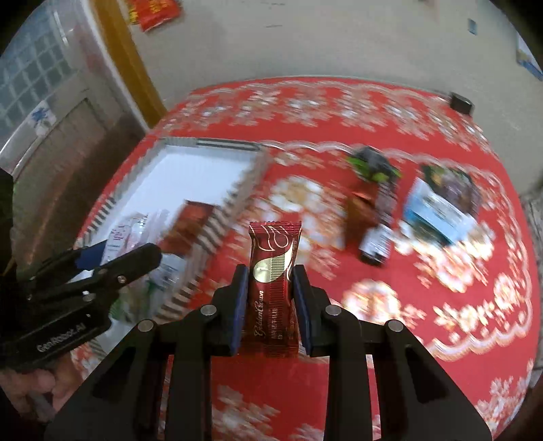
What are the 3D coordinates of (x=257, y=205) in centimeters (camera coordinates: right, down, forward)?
(-1.4, -2.2, 24.9)

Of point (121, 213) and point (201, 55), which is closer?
point (121, 213)

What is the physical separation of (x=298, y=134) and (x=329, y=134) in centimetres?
4.9

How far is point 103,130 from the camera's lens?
0.46 metres

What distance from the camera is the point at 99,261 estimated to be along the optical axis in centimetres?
13.6

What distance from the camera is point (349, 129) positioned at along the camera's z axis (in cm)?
30.0

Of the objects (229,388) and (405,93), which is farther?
(405,93)

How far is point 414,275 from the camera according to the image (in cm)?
16.8

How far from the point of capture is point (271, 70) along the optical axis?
1.562 feet

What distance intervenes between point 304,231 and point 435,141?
0.977ft

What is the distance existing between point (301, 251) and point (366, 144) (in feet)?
0.64

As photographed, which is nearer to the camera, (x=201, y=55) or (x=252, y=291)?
(x=252, y=291)

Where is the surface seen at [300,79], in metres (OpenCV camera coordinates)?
(0.081, -0.368, 0.442)

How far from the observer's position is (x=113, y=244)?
13.5cm

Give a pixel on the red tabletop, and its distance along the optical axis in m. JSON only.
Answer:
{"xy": [305, 111], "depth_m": 0.346}

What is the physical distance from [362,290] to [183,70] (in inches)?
29.38

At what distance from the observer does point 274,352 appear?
101 millimetres

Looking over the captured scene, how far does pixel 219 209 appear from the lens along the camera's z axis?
7.99 inches
